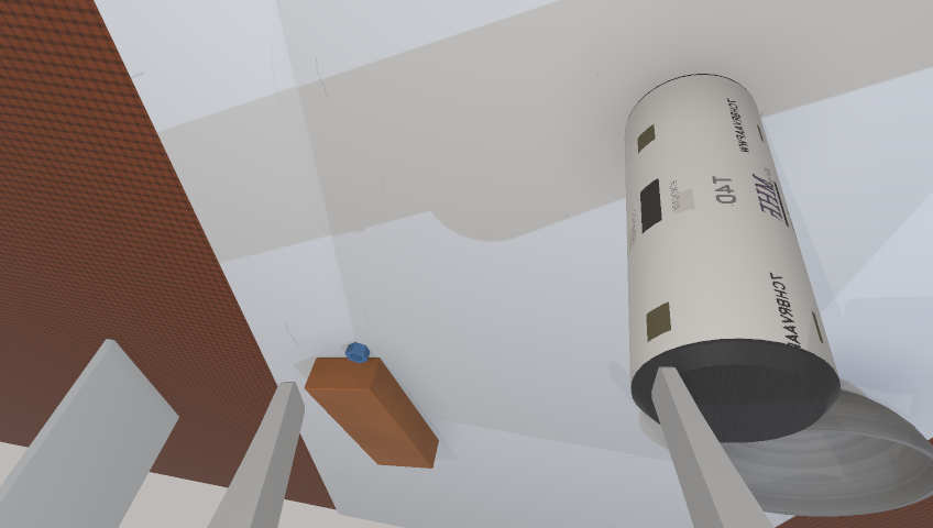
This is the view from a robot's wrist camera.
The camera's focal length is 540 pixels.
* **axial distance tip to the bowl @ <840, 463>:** 0.117 m
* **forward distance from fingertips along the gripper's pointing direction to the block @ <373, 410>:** 0.178 m
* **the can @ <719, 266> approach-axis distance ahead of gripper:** 0.025 m
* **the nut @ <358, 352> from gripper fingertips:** 0.296 m
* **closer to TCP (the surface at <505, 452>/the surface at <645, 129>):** The surface at <645, 129>
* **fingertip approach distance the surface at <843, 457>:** 0.119 m
